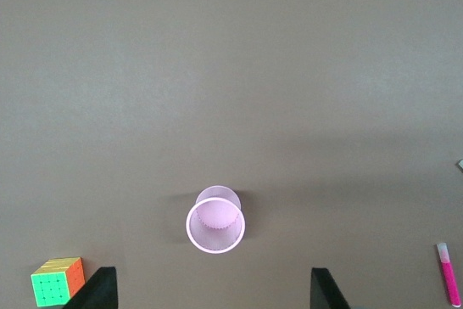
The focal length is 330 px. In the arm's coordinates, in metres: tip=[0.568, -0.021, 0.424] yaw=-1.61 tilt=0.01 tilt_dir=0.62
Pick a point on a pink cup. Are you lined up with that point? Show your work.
Pink cup: pixel (216, 224)
Where the gripper would land: (231, 180)
Offset right in the picture ≈ -0.028 m
Offset up in the picture ≈ -0.079 m
Picture right, in the arm's axes = (cos(yaw), sin(yaw)) = (cos(-1.61), sin(-1.61)) = (-0.039, -0.999)
Picture up, in the arm's axes = (-sin(yaw), cos(yaw)) = (0.999, -0.039)
Move = offset right * picture right + offset up * picture up = -0.028 * (-0.039, -0.999) + (-0.079) * (0.999, -0.039) = (-0.078, 0.031) m
Goal = tip + move = (0.568, -0.021) + (-0.078, 0.031) = (0.490, 0.010) m
Length of the move = sqrt((-0.078)^2 + 0.031^2) = 0.084 m
Lined up (within 0.02 m)? 0.084 >= 0.02, so no
